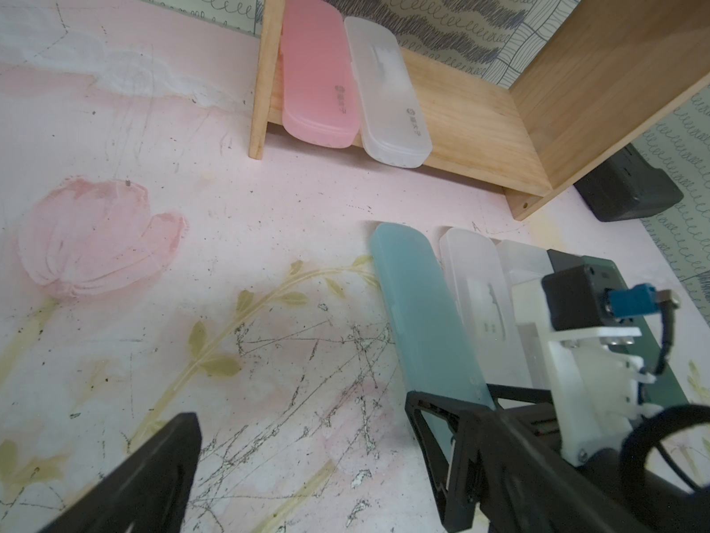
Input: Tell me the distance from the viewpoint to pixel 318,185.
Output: roughly 34.5cm
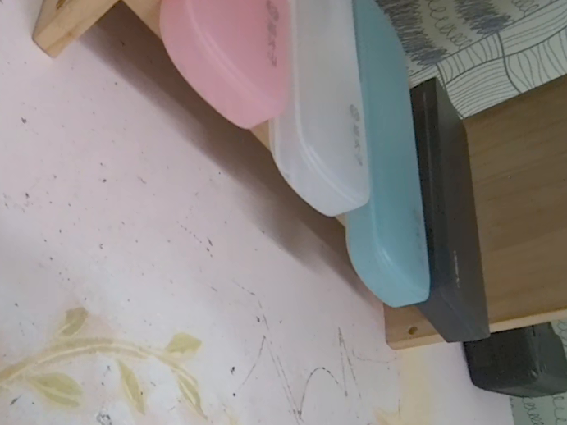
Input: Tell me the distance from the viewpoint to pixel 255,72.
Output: roughly 26.6cm
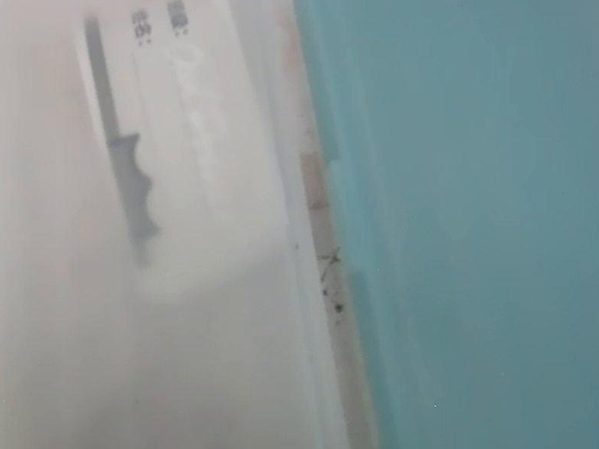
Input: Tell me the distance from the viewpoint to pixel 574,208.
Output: roughly 13.1cm
